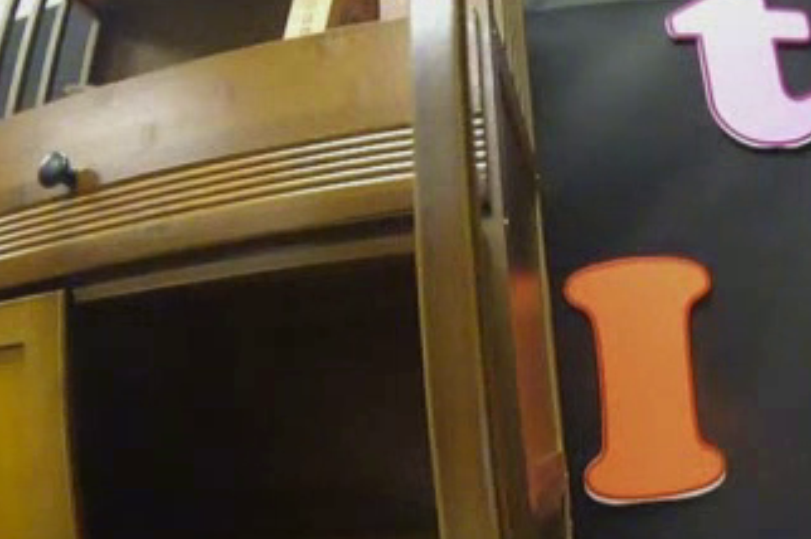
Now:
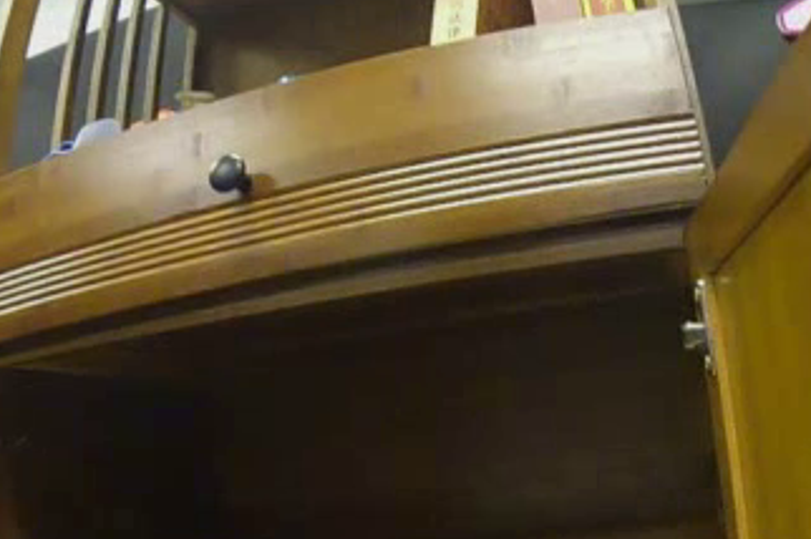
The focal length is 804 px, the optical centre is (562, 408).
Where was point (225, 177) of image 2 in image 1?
[52, 172]
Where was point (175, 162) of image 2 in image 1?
[12, 157]
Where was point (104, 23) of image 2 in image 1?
[4, 16]
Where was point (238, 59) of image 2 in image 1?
[132, 51]
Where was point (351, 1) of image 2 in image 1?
out of view
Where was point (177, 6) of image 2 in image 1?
out of view
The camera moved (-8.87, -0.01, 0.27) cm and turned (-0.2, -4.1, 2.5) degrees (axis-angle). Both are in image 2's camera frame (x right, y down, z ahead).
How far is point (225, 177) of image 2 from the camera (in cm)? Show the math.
Match in image 1: (52, 172)
Lens distortion: too large to triangulate
Depth by eye ≈ 38.5 cm
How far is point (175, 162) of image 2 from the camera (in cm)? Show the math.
Match in image 1: (12, 157)
Lens distortion: too large to triangulate
Depth by eye ≈ 39.8 cm
